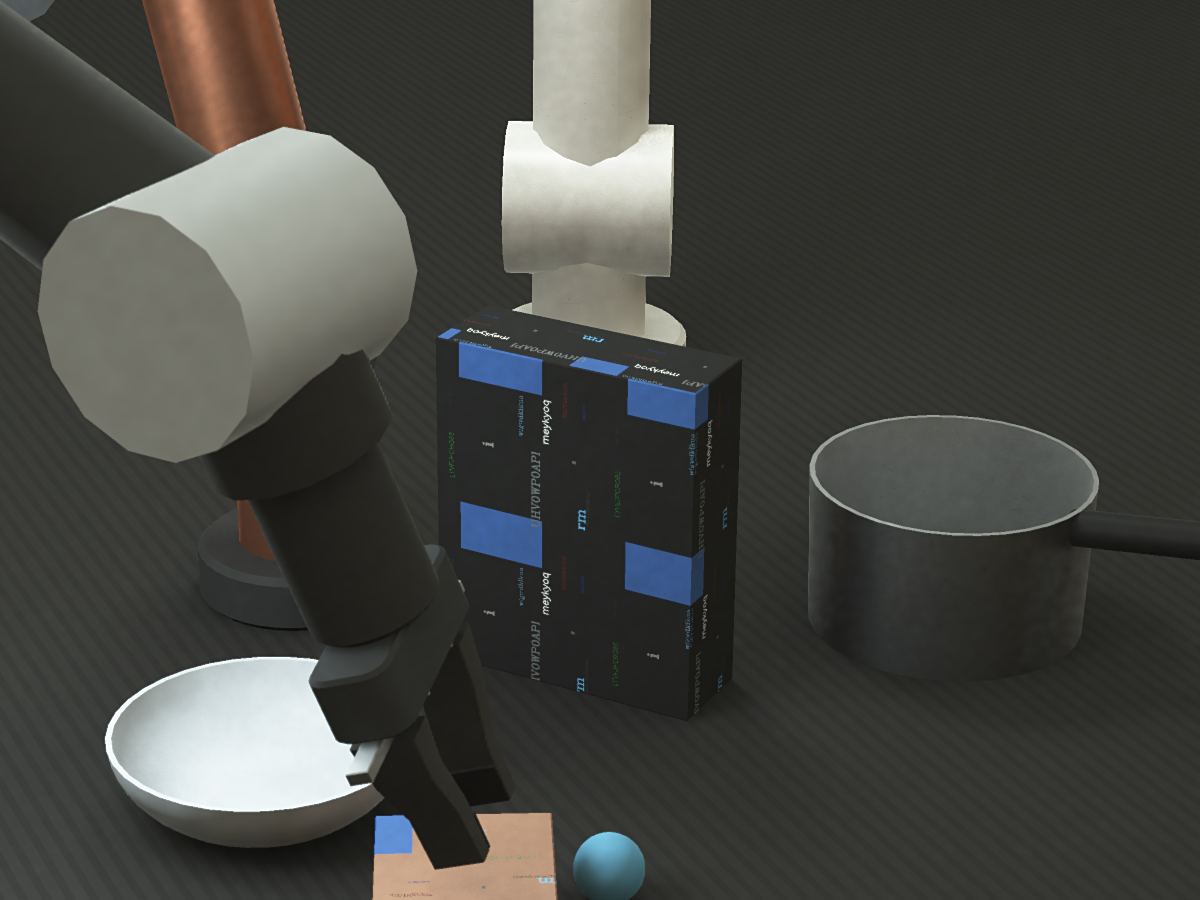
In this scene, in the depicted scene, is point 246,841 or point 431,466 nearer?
point 246,841

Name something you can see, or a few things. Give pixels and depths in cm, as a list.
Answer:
- pot (961, 578): 166.5 cm
- bowl (237, 755): 159.8 cm

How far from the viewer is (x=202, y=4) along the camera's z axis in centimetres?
159.9

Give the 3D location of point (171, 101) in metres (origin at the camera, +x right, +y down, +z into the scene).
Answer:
(-0.241, -0.196, 1.646)

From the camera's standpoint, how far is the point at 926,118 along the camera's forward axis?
2.658m

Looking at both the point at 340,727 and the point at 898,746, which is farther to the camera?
the point at 898,746

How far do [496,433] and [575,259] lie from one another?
40.6 cm

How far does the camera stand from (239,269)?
1039mm

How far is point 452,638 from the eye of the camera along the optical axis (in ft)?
3.882

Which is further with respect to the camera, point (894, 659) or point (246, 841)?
point (894, 659)

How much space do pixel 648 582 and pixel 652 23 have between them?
55.03 inches

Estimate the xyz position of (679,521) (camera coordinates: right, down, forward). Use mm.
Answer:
(43, 39, 1601)

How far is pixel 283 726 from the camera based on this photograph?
1.610 meters

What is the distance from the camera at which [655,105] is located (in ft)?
8.811

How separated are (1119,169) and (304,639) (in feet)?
3.522

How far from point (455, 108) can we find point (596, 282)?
67.9cm

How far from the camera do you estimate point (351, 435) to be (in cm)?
110.1

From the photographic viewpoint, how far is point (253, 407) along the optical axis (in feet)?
3.451
